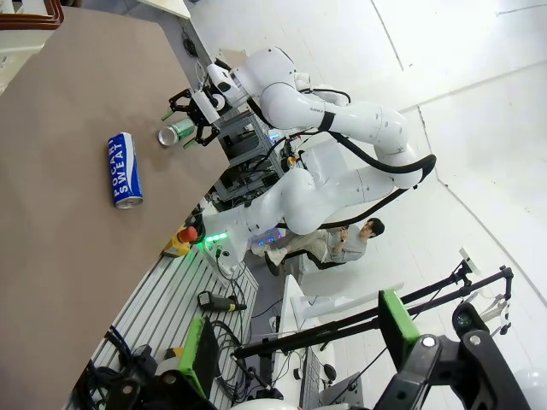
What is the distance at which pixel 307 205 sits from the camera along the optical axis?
2.891ft

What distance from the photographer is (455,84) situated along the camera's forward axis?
3511mm

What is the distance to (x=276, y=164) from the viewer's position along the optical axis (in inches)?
102.61

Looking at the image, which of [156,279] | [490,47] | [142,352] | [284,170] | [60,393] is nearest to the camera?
[60,393]

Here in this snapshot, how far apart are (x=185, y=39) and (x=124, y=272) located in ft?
13.558

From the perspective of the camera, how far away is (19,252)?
29.1cm

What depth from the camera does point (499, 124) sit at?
351.0 cm

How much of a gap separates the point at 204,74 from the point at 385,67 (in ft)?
8.004

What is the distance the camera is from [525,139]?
345.8cm

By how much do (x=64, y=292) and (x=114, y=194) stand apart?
202 mm

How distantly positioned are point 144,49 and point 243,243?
68.7cm

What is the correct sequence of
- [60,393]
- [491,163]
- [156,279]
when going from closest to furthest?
1. [60,393]
2. [156,279]
3. [491,163]

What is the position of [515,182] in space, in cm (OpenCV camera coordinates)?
(305.3, -35.6, 306.7)

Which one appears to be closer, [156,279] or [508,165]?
[156,279]

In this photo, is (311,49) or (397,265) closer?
(397,265)

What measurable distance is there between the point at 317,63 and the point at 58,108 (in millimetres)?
4062

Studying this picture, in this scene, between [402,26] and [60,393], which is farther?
[402,26]

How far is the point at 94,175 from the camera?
470 millimetres

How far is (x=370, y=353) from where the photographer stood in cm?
229.8

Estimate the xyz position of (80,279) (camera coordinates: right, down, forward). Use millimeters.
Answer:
(-278, 99, 375)

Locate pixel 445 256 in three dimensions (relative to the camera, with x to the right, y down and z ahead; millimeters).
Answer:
(1805, 489, 2904)

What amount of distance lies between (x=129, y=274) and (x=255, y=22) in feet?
14.176

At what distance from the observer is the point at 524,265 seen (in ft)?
7.083
